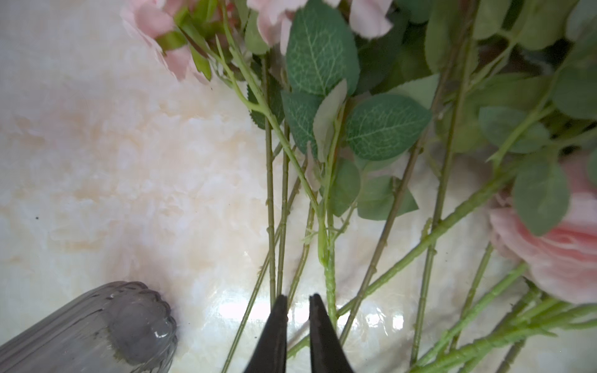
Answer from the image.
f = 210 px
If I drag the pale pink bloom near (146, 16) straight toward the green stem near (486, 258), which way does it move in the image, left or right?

right

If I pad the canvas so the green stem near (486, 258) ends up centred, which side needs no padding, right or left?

left

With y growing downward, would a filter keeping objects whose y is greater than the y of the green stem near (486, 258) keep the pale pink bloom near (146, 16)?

no

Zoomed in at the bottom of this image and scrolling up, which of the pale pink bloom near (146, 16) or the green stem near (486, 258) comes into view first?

the green stem

